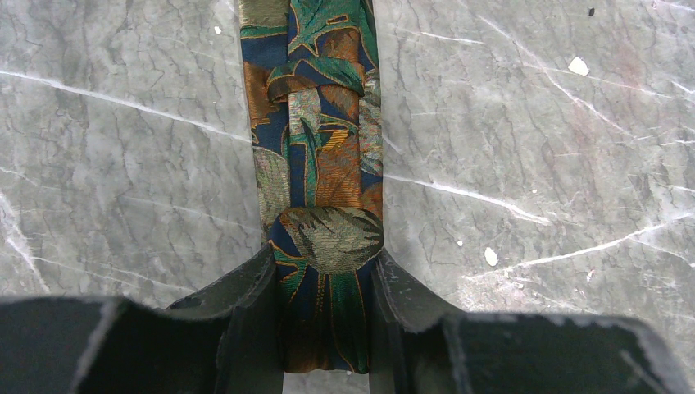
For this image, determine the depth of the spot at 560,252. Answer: ~16.3 centimeters
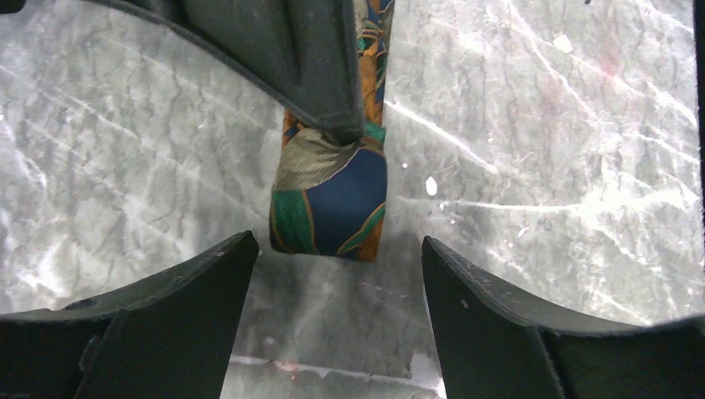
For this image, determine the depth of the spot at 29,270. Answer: ~14.6 centimeters
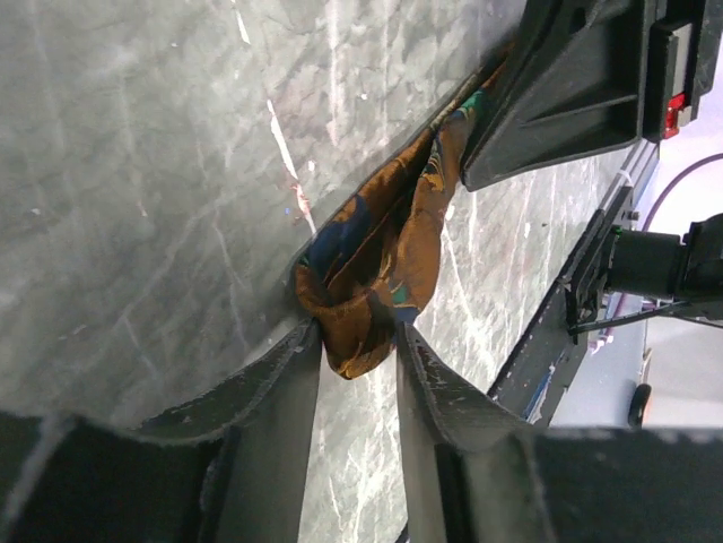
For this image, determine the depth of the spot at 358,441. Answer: ~20.8 centimeters
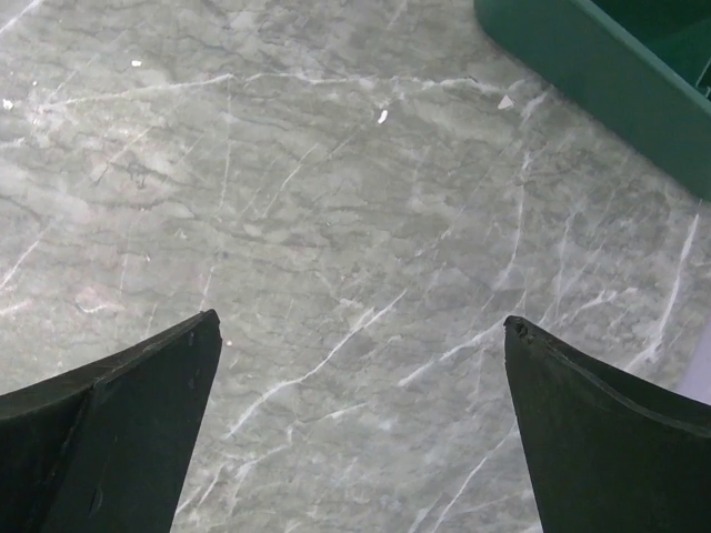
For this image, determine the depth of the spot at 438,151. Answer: ~27.7 centimeters
